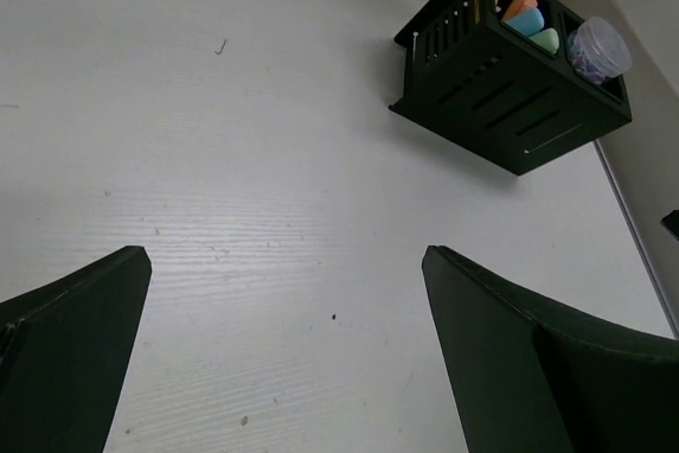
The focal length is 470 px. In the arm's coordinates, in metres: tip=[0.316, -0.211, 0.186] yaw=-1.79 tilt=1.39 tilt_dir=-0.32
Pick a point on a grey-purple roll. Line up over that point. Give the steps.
Grey-purple roll: at (599, 46)
Where the gripper would land: (164, 346)
Offset right in the picture ≈ 0.320 m
Offset up in the picture ≈ 0.260 m
Picture right, in the arm's axes = (cos(yaw), sin(yaw)) = (cos(-1.79), sin(-1.79)) = (-0.217, -0.976)
Picture up, in the arm's axes = (-sin(yaw), cos(yaw)) = (0.976, -0.217)
Move = offset right · picture right + offset up · picture up = 0.320 · (-0.217, -0.976) + 0.260 · (0.976, -0.217) = (0.184, -0.369) m
Goal = tip + move = (0.316, -0.211) + (0.184, -0.369) = (0.500, -0.580) m
Distance to move = √(0.184² + (-0.369)²) = 0.412 m
Lined up before the move (within 0.02 m)? 0.412 ≥ 0.02, so no
